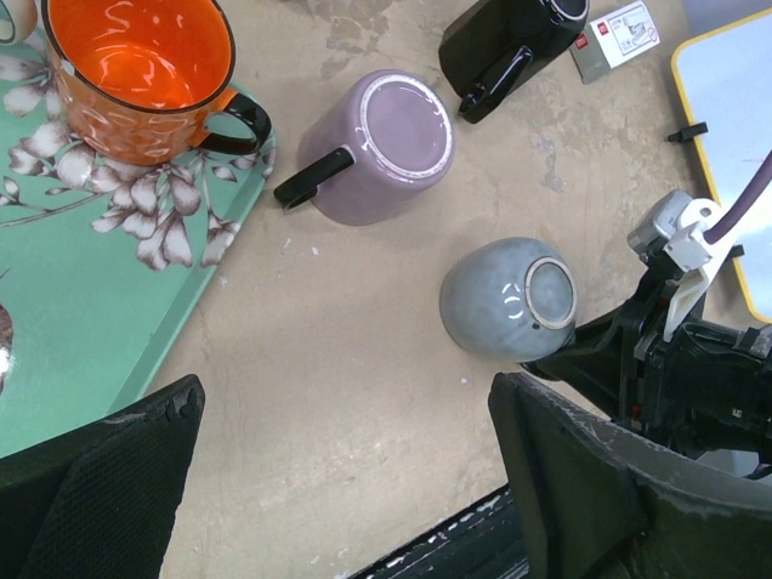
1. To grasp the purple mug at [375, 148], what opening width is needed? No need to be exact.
around 3 inches
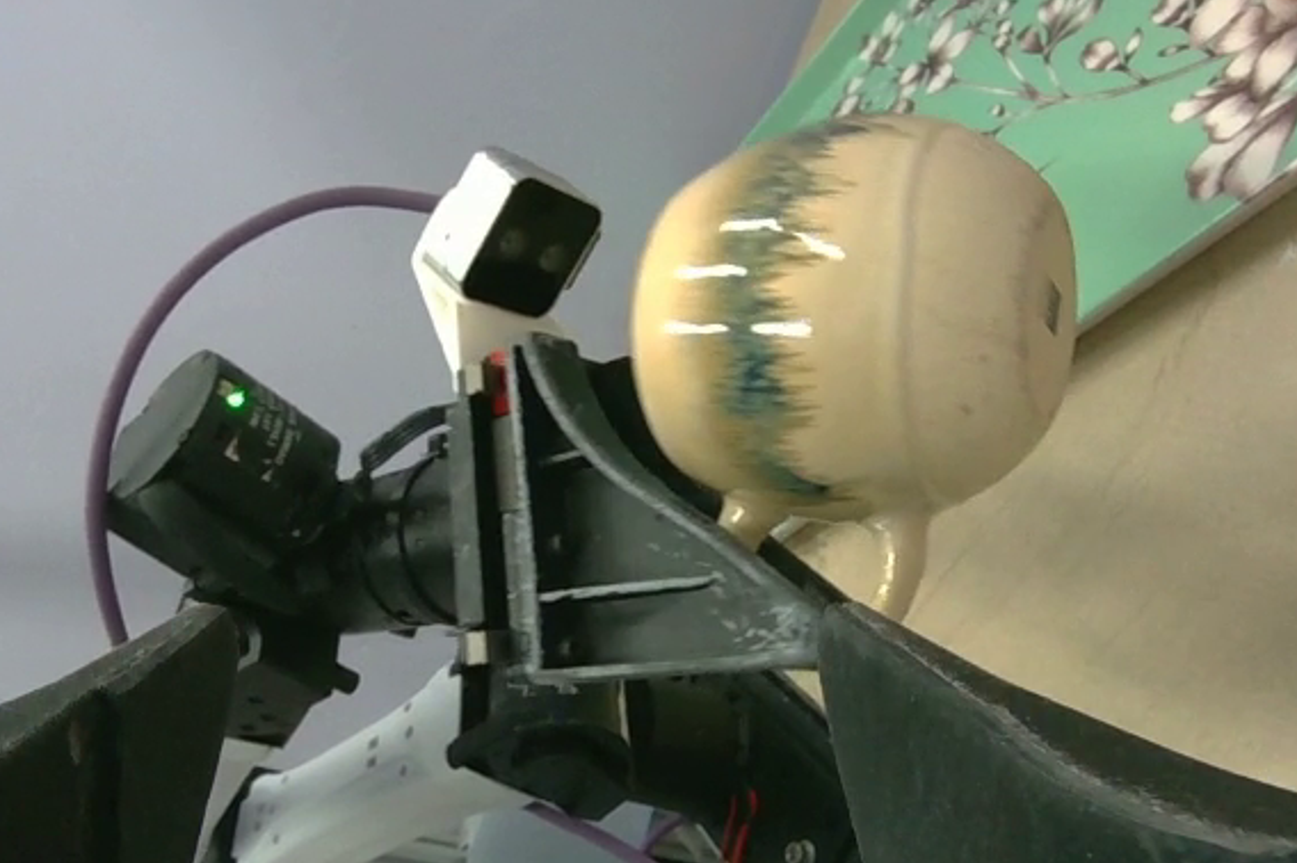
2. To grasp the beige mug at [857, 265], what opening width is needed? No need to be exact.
around 4 inches
